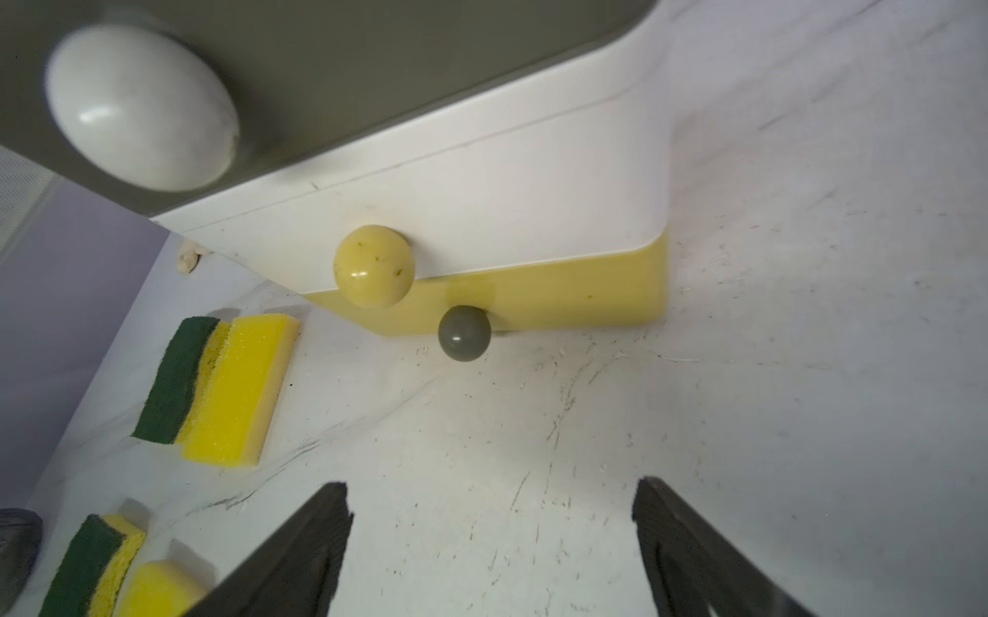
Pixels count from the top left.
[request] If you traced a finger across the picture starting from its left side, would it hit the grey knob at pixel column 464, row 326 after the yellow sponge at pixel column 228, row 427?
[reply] Yes.
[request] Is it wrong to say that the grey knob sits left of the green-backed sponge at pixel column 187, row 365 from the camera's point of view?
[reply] Yes.
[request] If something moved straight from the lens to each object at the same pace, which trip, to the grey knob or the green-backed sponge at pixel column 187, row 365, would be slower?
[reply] The green-backed sponge.
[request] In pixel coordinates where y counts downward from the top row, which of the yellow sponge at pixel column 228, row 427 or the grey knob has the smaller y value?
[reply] The grey knob.
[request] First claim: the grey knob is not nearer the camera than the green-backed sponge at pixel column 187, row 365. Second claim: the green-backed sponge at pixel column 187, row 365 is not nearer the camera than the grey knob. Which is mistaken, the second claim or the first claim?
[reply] The first claim.
